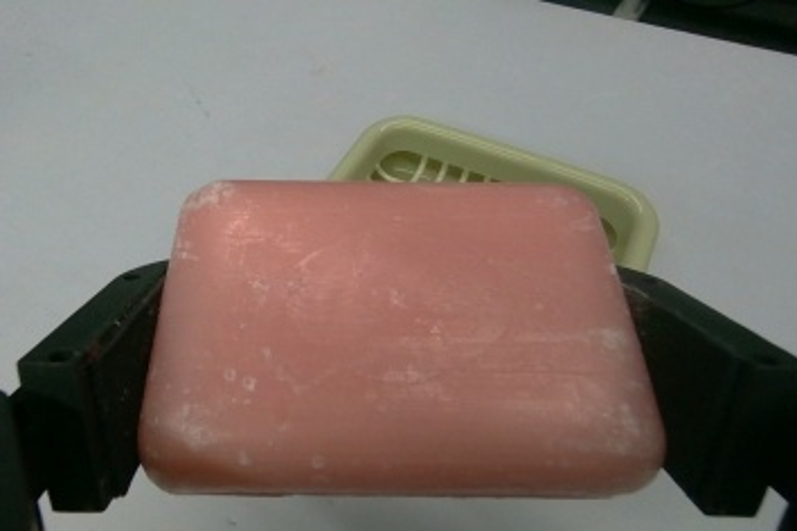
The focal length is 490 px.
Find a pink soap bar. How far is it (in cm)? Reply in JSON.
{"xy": [397, 347], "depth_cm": 7.1}
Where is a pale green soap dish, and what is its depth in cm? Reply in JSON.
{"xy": [406, 151], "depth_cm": 22.2}
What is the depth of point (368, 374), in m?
0.07
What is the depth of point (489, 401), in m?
0.07
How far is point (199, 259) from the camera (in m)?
0.08
